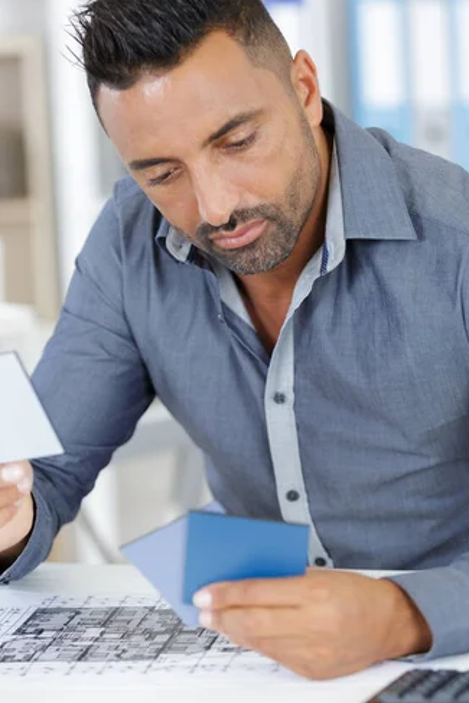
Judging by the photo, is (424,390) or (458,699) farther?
(424,390)

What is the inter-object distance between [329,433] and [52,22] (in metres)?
2.64

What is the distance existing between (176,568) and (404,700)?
0.67 ft

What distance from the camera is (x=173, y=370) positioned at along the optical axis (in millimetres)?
1735

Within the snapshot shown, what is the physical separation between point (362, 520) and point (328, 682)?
21.6 inches

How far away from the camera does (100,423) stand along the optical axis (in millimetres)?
1780

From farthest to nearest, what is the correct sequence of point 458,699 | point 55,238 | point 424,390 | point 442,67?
point 55,238 > point 442,67 > point 424,390 > point 458,699

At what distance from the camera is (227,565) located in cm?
112

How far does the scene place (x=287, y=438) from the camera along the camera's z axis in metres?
1.67

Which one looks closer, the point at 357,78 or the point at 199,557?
the point at 199,557

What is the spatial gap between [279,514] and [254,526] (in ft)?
2.17

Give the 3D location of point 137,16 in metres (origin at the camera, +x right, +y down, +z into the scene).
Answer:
(-0.10, -0.34, 1.48)

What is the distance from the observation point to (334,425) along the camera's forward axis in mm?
1659

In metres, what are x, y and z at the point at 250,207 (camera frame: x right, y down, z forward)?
(0.02, -0.15, 1.48)

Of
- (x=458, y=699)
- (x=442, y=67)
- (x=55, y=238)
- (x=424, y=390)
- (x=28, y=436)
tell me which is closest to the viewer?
(x=458, y=699)

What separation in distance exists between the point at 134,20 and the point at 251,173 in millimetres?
200

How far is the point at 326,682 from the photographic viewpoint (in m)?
1.16

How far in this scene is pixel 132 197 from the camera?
1.81 metres

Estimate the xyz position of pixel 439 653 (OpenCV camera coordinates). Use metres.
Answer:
(0.17, 0.26, 1.20)

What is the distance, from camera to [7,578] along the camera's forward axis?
1.50 metres

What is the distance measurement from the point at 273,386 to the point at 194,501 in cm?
175

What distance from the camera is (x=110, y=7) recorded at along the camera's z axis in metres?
1.51
